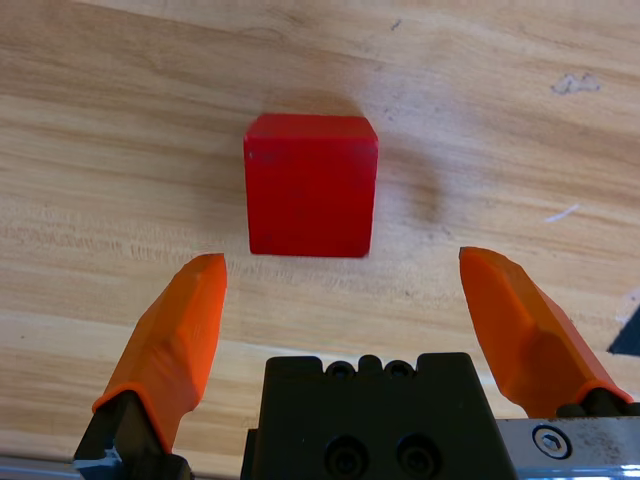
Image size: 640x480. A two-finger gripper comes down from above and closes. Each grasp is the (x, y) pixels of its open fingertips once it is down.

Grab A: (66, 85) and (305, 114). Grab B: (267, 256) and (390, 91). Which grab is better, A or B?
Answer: B

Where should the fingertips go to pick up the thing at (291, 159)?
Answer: [[230, 172], [393, 173]]

